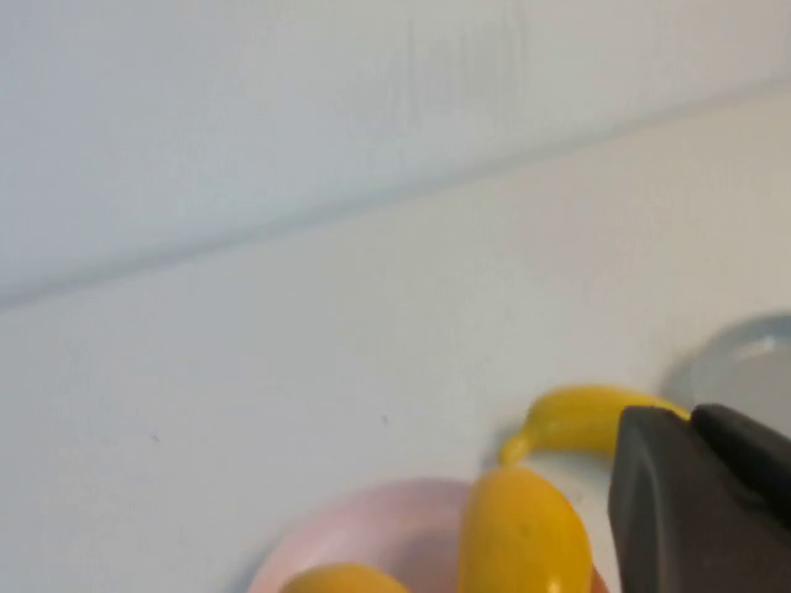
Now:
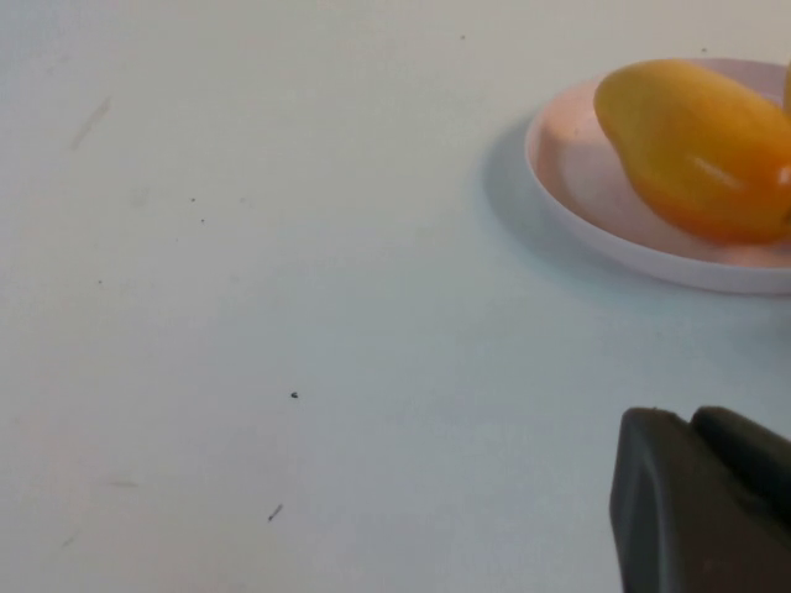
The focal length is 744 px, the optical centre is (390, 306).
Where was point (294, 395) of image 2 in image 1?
out of view
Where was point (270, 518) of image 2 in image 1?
out of view
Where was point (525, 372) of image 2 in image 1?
out of view
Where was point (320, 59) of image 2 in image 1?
[20, 496]
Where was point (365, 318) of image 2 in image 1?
out of view
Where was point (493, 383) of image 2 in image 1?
out of view
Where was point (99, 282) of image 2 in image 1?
out of view
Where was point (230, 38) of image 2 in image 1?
out of view
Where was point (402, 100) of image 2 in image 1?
[115, 549]
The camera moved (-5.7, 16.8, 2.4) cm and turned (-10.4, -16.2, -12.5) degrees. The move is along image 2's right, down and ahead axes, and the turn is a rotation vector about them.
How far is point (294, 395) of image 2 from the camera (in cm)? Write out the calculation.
In image 1: out of view, so can't triangulate
Estimated depth: about 30.2 cm
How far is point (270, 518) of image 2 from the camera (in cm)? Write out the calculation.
In image 1: out of view, so can't triangulate
Estimated depth: about 25.9 cm
